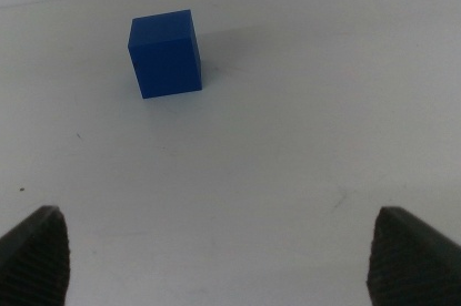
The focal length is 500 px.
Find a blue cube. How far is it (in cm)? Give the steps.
Pixel: (166, 52)
Opposite edges: (157, 14), (170, 94)
Apparent size = √((170 - 157)² + (94 - 14)²) = 81 px
True size ≈ 7.0 cm
Distance = focal length × true size / apparent size = 500 × 7.0 / 81 = 43.2 cm
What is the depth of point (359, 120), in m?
0.354
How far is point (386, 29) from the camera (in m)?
0.448
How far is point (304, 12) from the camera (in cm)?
50.4
